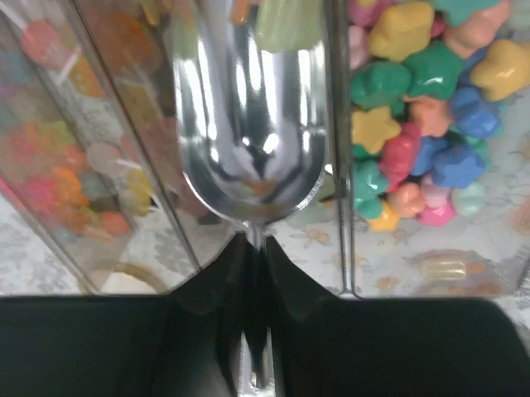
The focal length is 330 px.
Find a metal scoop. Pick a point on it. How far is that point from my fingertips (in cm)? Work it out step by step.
Where the fingertips would meet: at (255, 241), depth ≈ 14.9 cm
Metal scoop: at (252, 103), depth ≈ 11.7 cm
Ahead = object depth - fingertip depth = 11.7 - 14.9 = -3.2 cm
Right of the fingertips ≈ -0.1 cm
Down from the fingertips ≈ -5.3 cm
Total distance = sqrt(ahead^2 + right^2 + down^2) = sqrt((-3.2)^2 + (-0.1)^2 + (-5.3)^2) = 6.2 cm
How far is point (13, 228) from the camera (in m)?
0.279
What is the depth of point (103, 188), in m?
0.226
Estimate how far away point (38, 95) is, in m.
0.183
